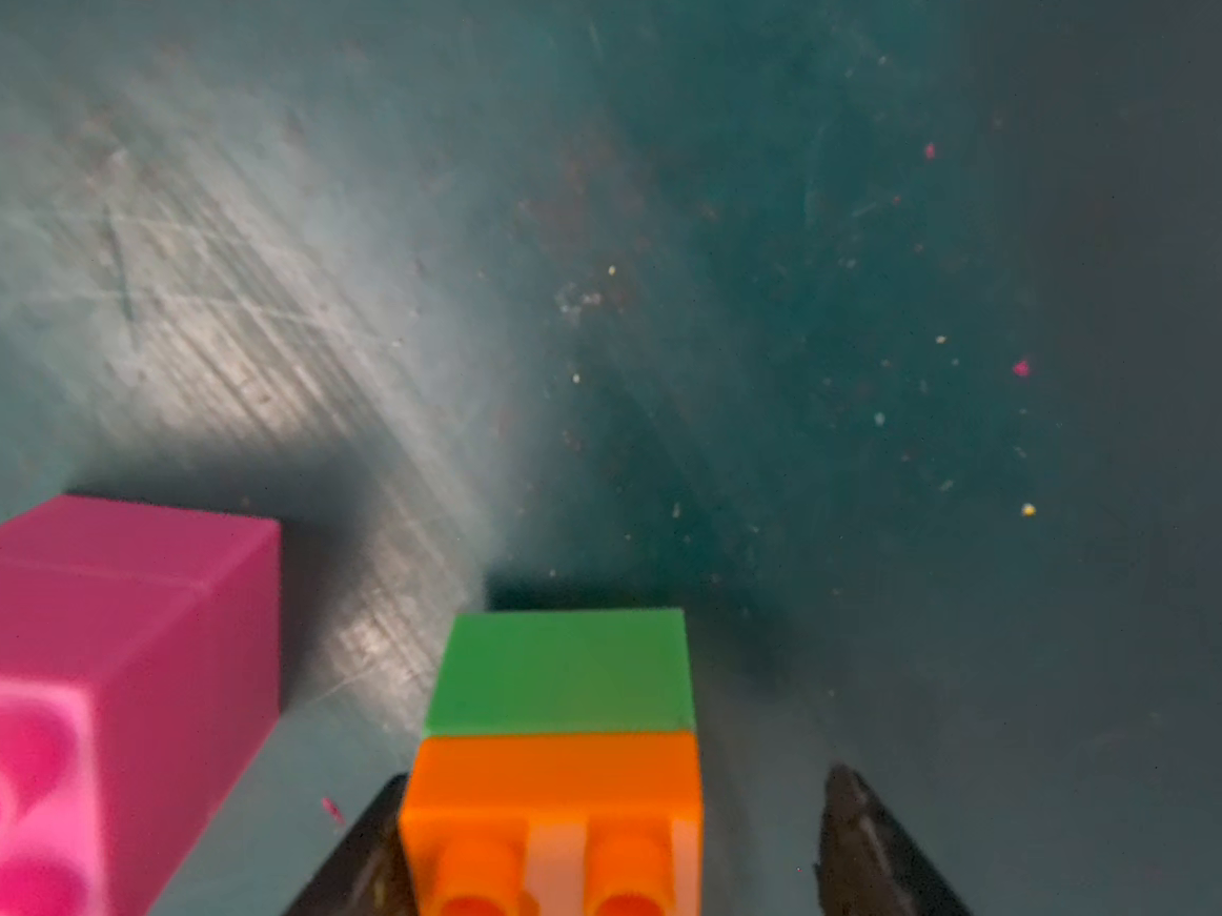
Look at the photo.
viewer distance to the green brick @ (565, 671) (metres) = 0.09
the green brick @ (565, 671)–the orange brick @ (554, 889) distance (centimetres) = 2
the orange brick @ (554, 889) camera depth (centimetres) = 8
